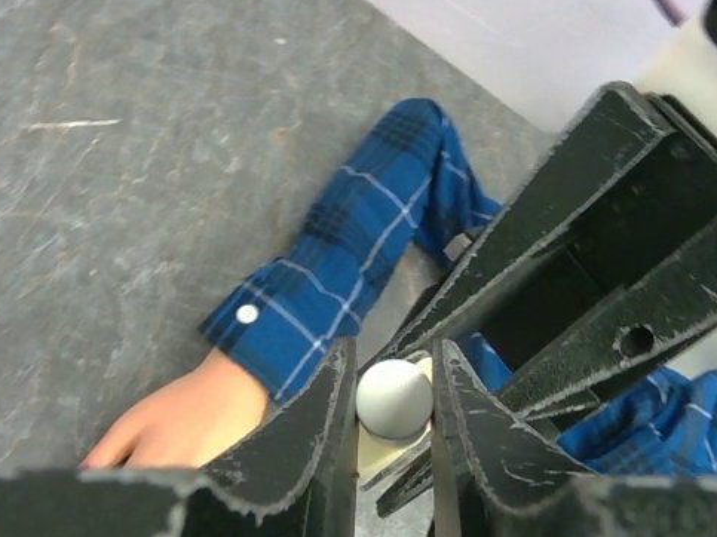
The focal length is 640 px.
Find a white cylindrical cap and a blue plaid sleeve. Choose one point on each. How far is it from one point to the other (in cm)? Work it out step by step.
White cylindrical cap: at (394, 387), depth ≈ 12.5 cm
Blue plaid sleeve: at (403, 195), depth ≈ 55.0 cm
Gap in the image plane ≈ 8.7 cm
Depth gap = 55.0 - 12.5 = 42.5 cm
Distance = sqrt(gap in the image plane^2 + depth gap^2) = sqrt(8.7^2 + 42.5^2) = 43.4 cm
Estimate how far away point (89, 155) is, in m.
0.484
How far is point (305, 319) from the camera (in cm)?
44.0
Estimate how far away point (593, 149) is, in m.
0.170
